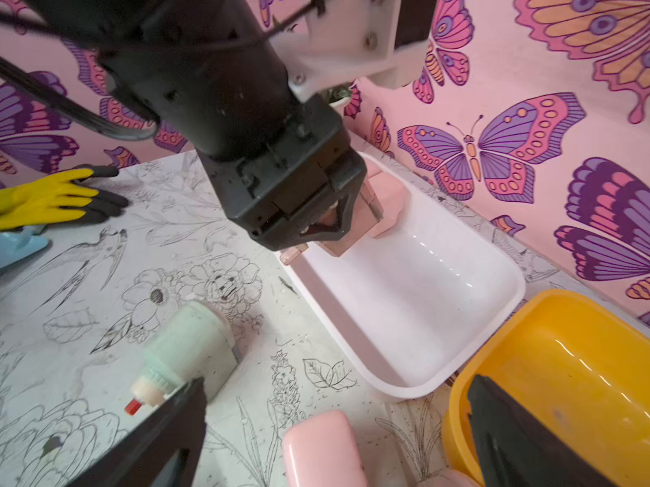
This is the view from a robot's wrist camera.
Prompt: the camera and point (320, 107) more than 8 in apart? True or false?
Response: False

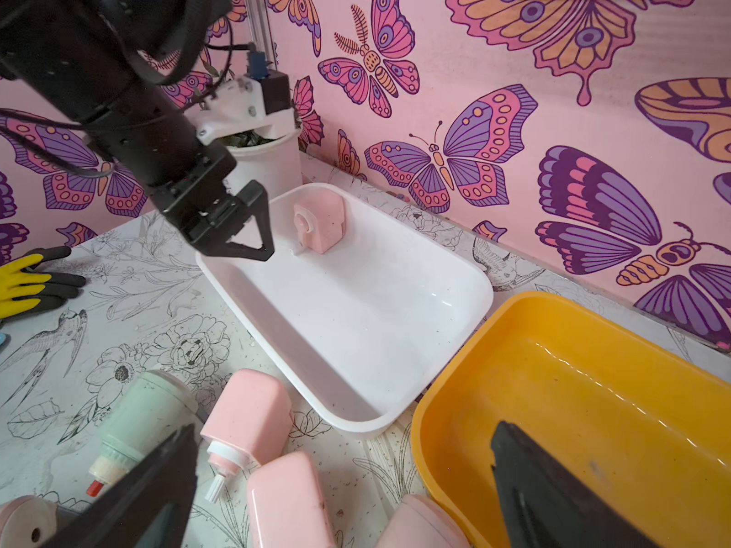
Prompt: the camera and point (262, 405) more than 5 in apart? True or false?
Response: True

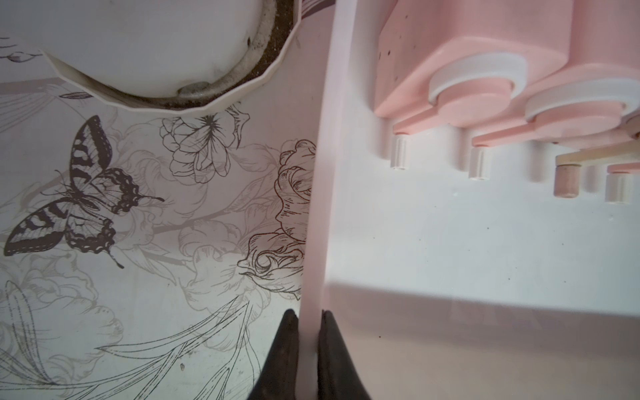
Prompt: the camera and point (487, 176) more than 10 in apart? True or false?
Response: False

